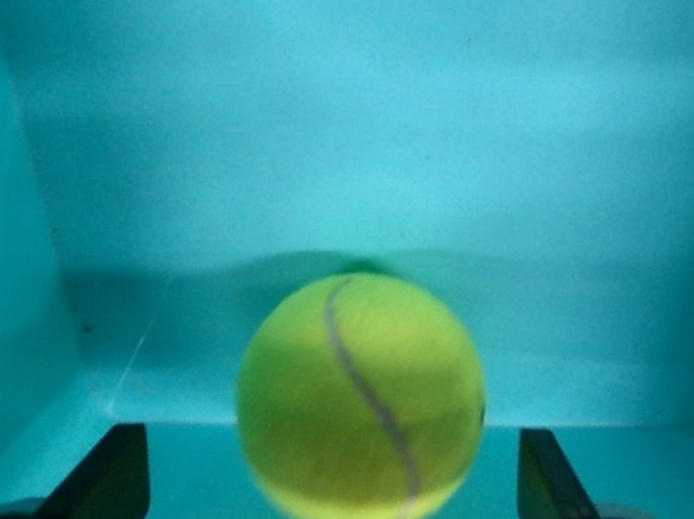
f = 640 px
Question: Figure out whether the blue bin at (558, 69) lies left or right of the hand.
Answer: Right

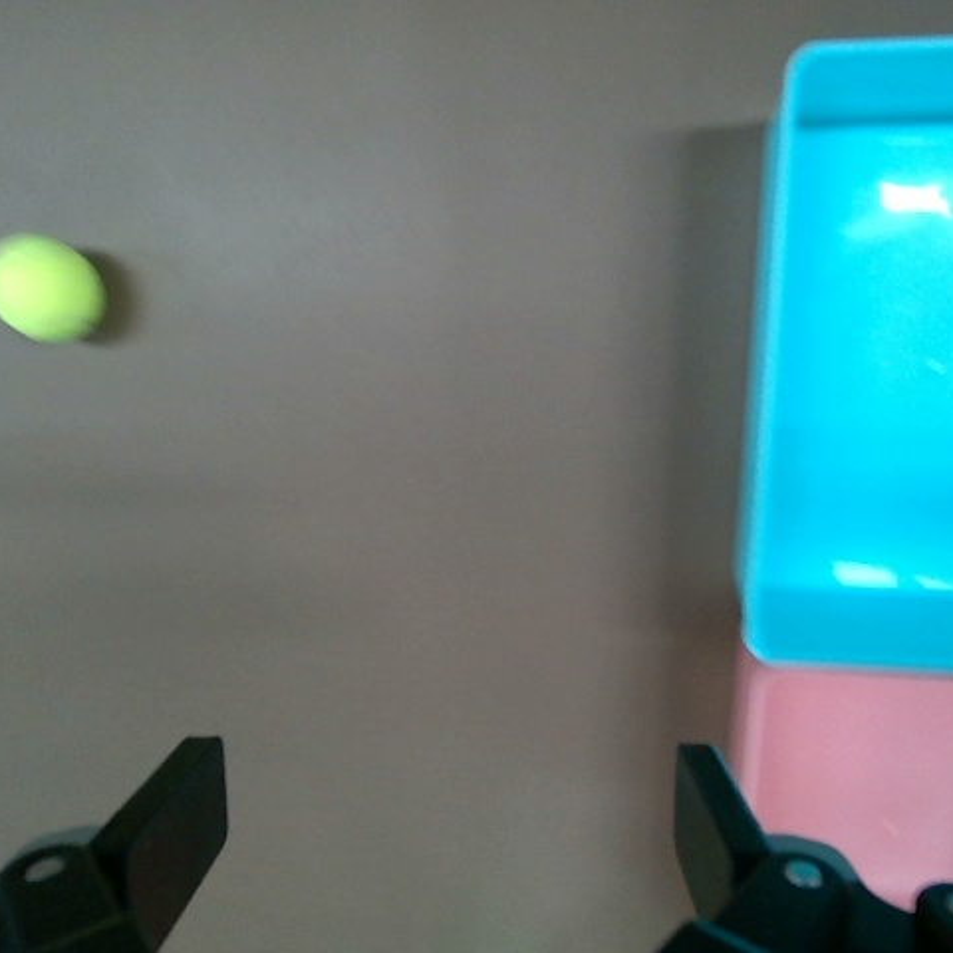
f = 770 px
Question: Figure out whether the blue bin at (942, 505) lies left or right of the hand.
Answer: Right

